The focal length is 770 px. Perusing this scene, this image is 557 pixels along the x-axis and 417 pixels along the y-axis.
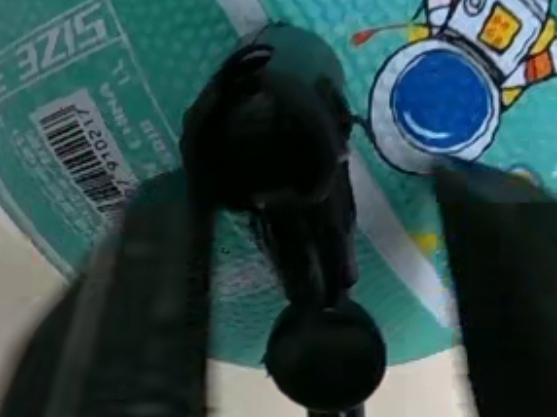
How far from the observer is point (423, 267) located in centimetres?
11.1

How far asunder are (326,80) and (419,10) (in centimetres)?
2.3

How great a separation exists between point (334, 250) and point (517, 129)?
0.119ft

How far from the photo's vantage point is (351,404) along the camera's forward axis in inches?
3.88

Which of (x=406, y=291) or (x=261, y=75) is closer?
(x=261, y=75)

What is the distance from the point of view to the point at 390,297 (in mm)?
113

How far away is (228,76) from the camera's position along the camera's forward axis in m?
0.086

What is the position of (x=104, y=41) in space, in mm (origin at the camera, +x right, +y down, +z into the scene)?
(-25, -24, 106)

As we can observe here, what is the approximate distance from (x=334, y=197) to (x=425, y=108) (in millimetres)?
23

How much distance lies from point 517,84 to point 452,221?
27mm

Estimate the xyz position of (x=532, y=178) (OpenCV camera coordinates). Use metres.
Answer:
(0.038, -0.005, 0.114)

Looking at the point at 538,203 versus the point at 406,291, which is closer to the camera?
the point at 538,203

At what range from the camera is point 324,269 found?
94 millimetres

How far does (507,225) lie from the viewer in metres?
0.083

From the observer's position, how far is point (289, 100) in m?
0.085

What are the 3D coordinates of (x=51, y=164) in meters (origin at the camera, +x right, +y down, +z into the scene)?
(-0.037, -0.007, 0.121)

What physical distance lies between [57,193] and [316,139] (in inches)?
2.25

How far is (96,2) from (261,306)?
51mm

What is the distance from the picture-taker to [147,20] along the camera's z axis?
4.03 inches

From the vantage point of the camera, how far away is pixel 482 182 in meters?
0.092
